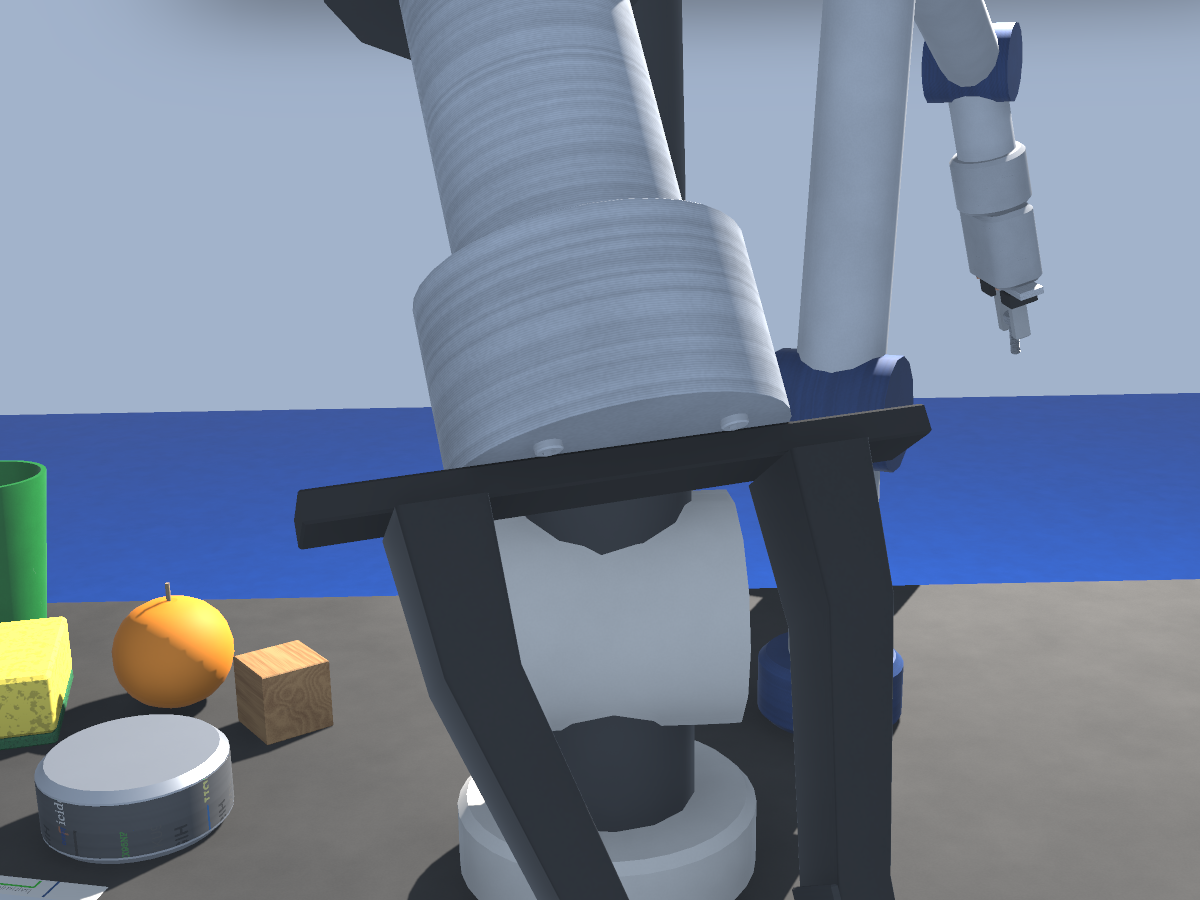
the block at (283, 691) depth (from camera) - 27.6 in
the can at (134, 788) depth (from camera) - 23.1 in
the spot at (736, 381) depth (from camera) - 8.8 in
